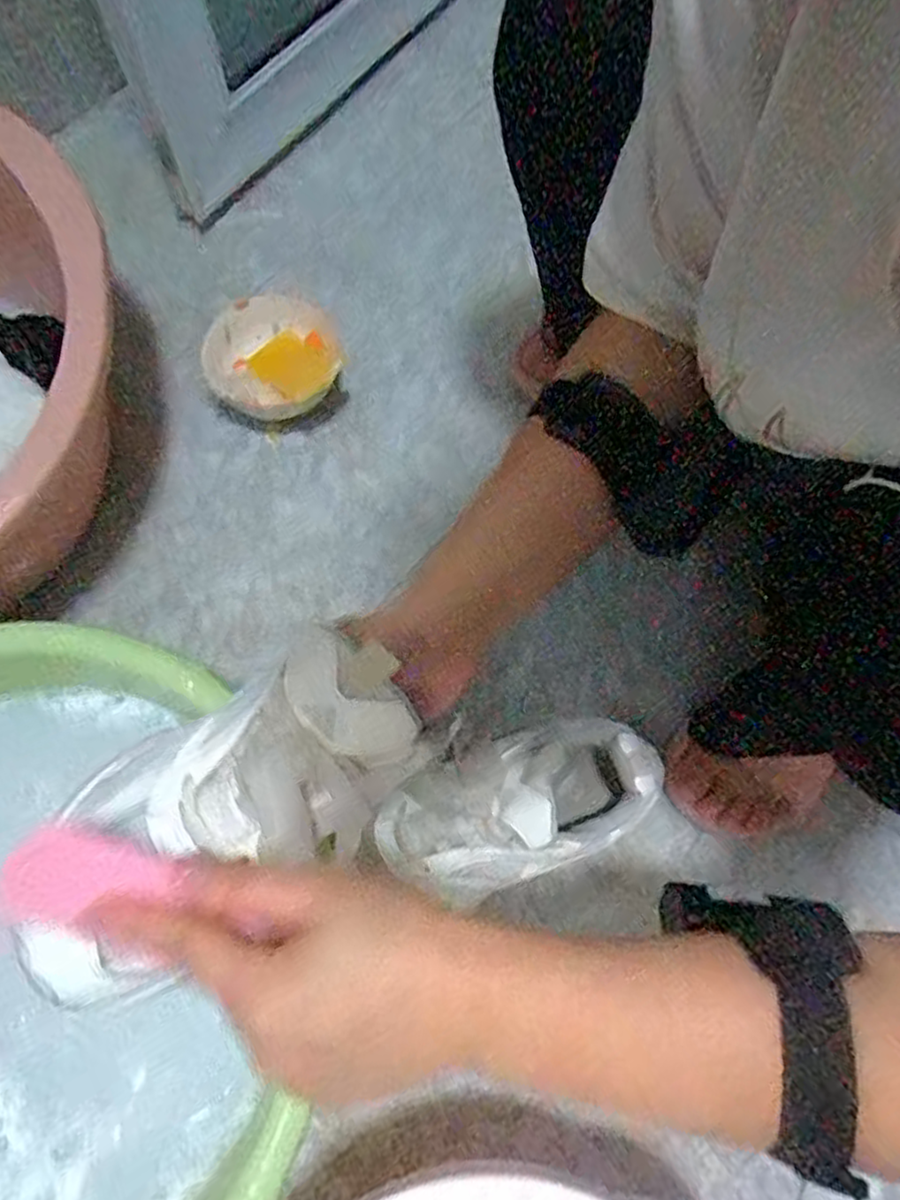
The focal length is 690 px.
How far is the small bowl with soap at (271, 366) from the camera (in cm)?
61.9
